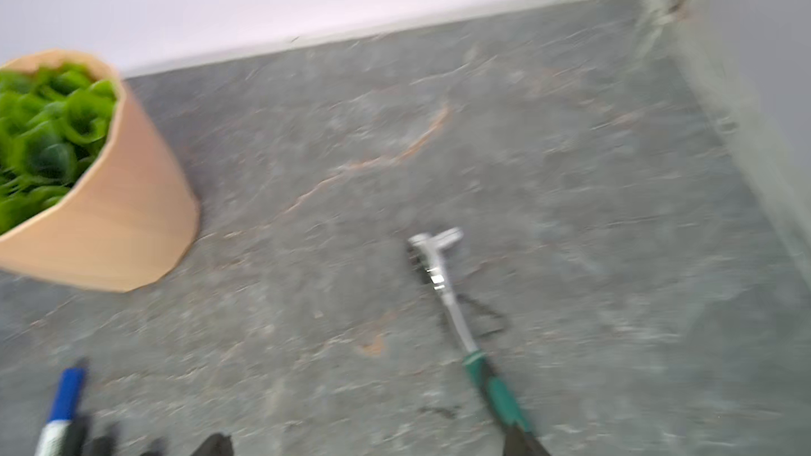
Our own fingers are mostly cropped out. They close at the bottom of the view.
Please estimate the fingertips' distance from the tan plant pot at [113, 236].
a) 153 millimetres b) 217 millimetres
b
